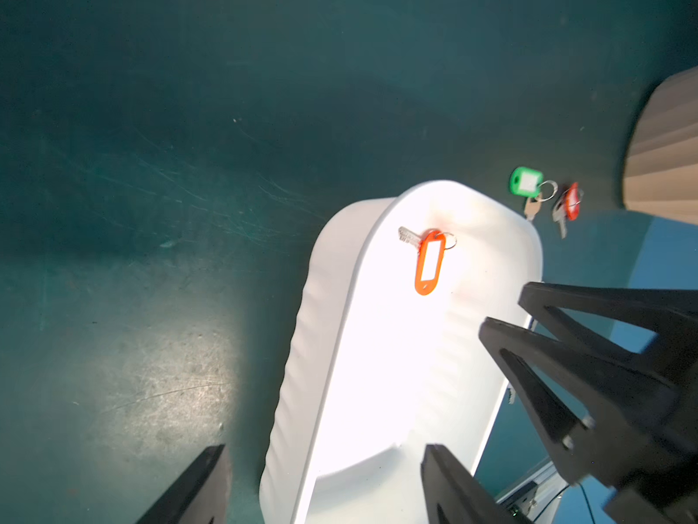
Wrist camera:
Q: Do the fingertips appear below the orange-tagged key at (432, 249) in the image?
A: yes
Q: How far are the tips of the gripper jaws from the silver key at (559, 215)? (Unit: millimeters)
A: ~355 millimeters
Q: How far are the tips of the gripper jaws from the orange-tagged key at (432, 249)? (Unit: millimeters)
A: ~163 millimeters
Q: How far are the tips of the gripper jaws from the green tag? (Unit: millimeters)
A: ~274 millimeters
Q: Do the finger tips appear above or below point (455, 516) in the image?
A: above
